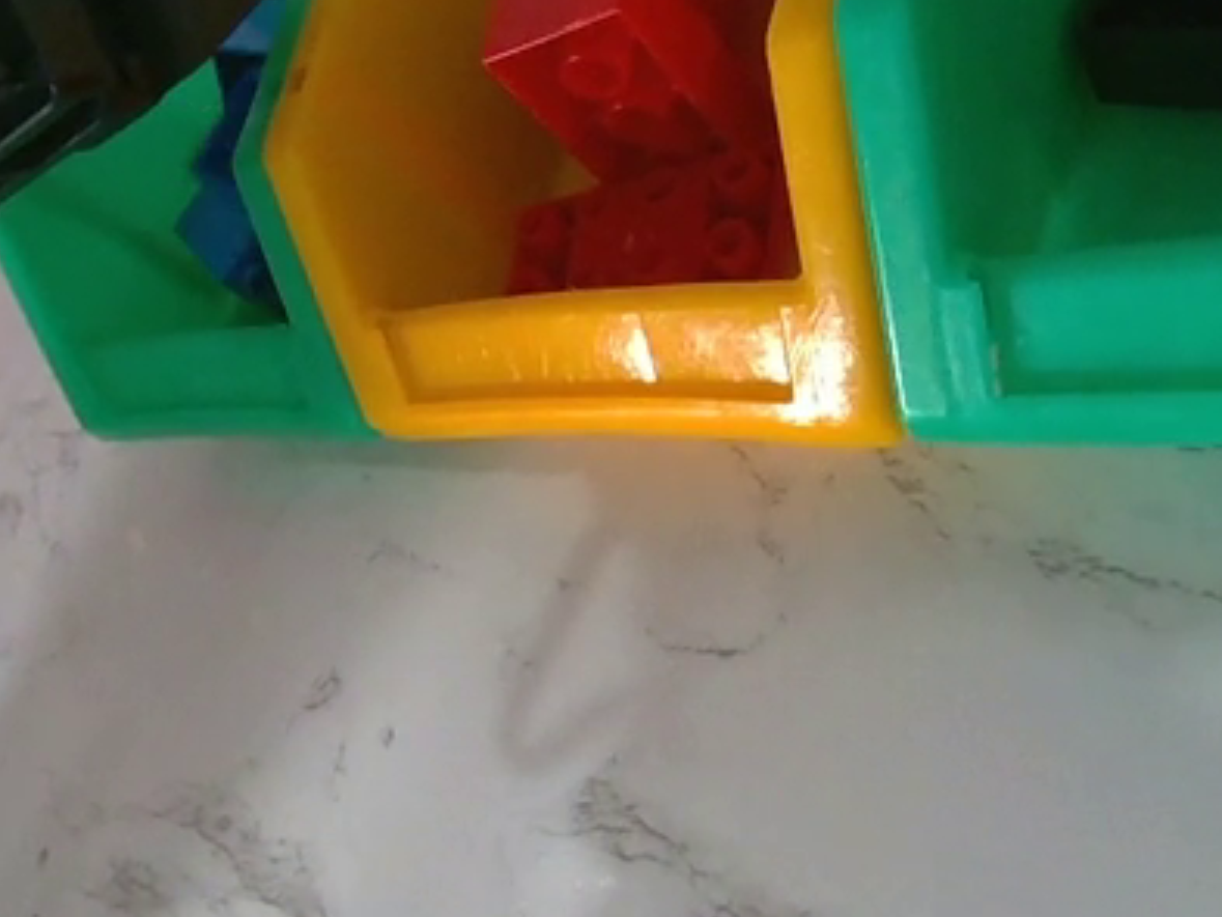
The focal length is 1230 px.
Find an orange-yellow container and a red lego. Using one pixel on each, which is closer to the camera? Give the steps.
Orange-yellow container: pixel (405, 156), depth ≈ 26.4 cm
Red lego: pixel (604, 41), depth ≈ 22.7 cm
Comparison: 22.7 < 26.4
Answer: red lego
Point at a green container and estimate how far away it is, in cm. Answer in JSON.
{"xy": [1130, 275], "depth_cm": 16.0}
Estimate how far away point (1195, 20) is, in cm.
19.3
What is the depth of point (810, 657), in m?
0.23
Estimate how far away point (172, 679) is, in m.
0.35
